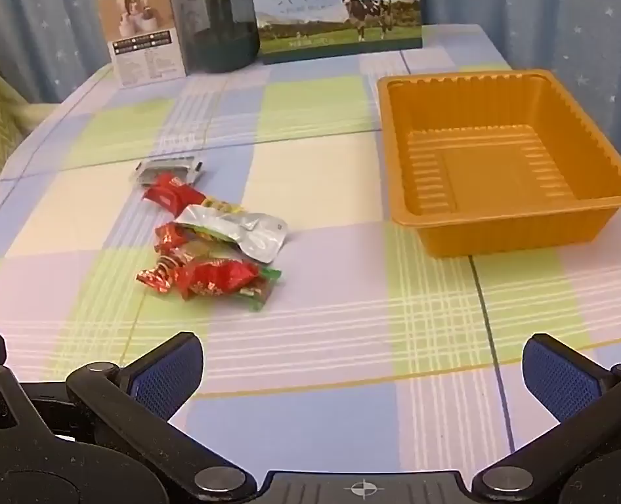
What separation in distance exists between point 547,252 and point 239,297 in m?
0.268

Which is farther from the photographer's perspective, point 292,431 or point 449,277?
point 449,277

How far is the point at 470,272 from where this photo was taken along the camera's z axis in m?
0.392

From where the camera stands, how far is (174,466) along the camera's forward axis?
0.204 ft

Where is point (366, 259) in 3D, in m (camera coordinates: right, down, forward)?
(0.048, 0.007, 0.425)

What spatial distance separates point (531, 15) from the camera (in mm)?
820

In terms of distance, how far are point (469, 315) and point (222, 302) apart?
20.2 cm

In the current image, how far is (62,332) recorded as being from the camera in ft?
1.346

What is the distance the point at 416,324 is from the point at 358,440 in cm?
10.4

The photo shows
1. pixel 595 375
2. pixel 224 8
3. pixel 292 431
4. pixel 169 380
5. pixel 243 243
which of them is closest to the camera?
pixel 595 375

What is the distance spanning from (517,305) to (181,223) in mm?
311

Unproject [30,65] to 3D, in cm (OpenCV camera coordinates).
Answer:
(-95.8, -59.7, 137.5)

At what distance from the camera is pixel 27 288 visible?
0.459 metres

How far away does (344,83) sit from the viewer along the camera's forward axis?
69.2 centimetres

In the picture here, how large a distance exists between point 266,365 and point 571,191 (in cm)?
33.8

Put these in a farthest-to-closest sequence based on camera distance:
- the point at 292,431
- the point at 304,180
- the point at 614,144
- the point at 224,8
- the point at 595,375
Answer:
the point at 614,144 > the point at 224,8 > the point at 304,180 > the point at 292,431 > the point at 595,375

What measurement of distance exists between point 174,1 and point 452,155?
543 mm

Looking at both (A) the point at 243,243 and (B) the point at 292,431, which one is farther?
(A) the point at 243,243

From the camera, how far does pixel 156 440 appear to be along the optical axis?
6.8 cm

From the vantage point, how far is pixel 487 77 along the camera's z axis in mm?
524

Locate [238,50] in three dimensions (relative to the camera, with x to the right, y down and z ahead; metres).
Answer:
(-0.126, -0.334, 0.769)

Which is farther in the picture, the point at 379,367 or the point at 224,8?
the point at 224,8

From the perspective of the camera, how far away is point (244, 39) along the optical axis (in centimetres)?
76.4
